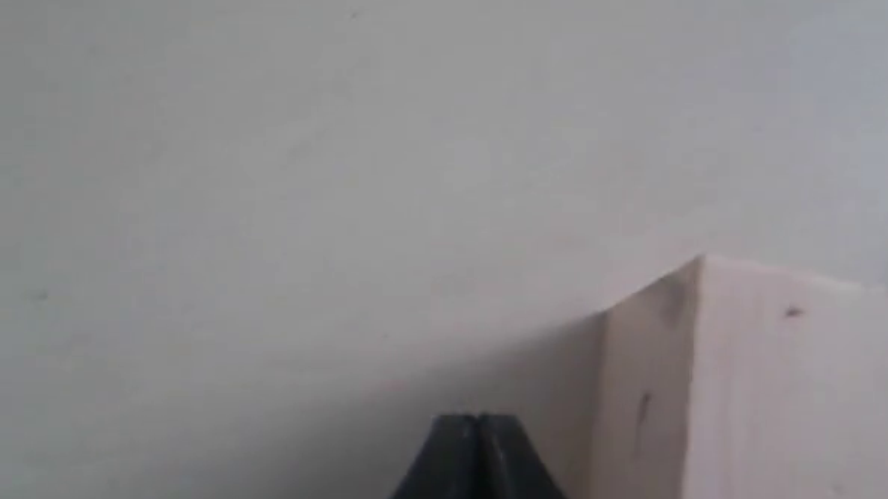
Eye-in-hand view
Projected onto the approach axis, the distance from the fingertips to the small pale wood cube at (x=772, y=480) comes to 1.4 cm.
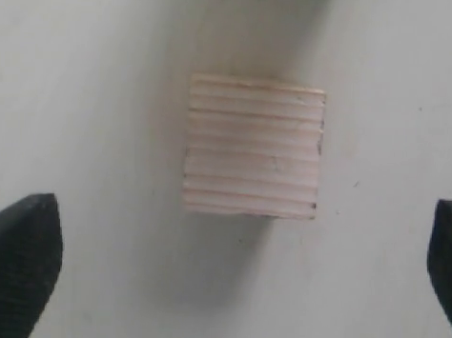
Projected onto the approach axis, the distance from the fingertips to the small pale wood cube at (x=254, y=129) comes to 5.4 cm.
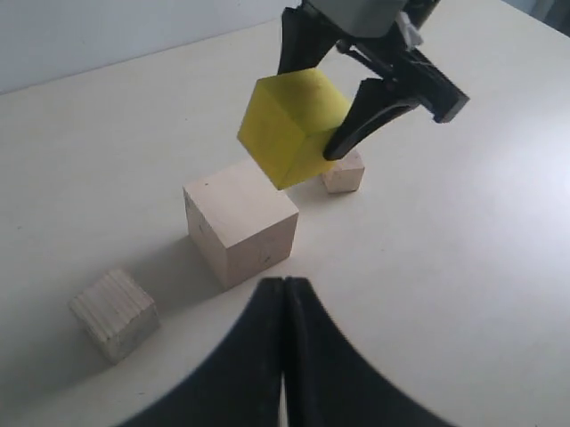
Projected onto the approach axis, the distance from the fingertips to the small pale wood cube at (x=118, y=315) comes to 19.6 cm.
